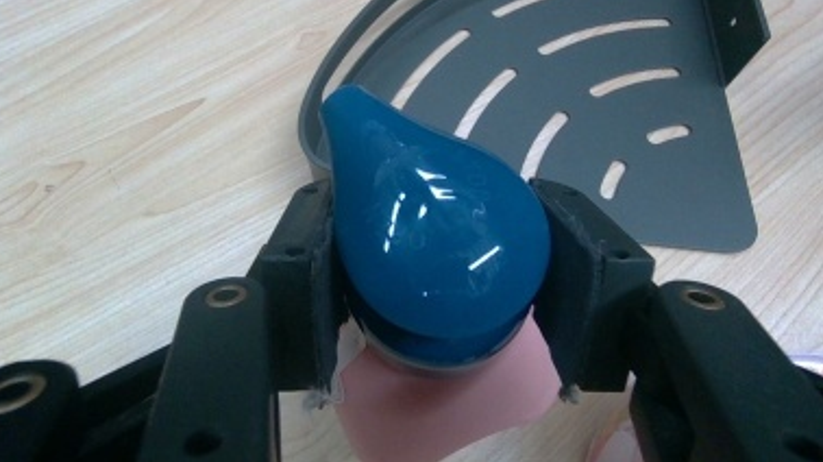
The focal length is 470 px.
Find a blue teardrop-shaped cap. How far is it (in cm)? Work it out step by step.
Pixel: (440, 227)
Endpoints: (336, 200), (533, 299)
Span in the image = √((533 - 336)² + (299 - 200)²) = 220 px
Physical span ≈ 4.0 cm
Distance from the camera = focal length · physical span / span in the image = 470 · 4.0 / 220 = 8.5 cm
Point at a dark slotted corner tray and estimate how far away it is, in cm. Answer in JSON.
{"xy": [652, 3], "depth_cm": 29.9}
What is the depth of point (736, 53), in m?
0.259
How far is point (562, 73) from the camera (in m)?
0.276
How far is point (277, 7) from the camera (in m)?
0.307
